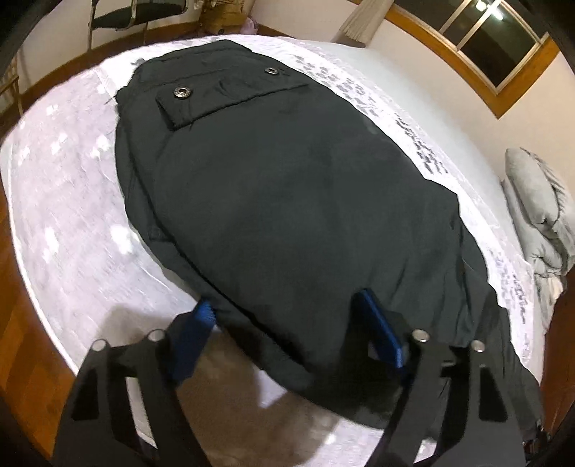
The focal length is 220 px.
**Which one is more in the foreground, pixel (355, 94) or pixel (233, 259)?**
pixel (233, 259)

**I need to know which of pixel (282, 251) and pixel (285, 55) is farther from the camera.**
pixel (285, 55)

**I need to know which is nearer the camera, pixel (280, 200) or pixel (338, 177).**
pixel (280, 200)

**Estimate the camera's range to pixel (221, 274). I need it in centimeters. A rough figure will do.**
11 centimeters

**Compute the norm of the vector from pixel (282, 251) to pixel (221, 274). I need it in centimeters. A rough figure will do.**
3 centimeters

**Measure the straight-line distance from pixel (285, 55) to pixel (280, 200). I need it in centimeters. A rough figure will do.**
43 centimeters

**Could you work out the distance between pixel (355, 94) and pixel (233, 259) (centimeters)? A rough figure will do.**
43 centimeters

